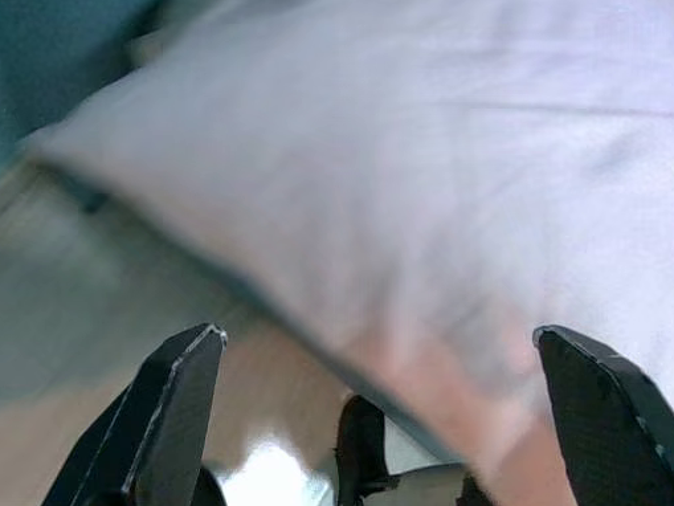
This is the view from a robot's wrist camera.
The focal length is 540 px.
point (x=584, y=428) compared to point (x=452, y=228), nearer:
point (x=584, y=428)
sensor-to-point (x=192, y=359) distance (inches):
3.7
viewer distance to point (x=68, y=466) (inches):
2.8
point (x=558, y=342) depth (from camera) (inches):
4.2
point (x=175, y=445) depth (from camera) (inches):
3.3
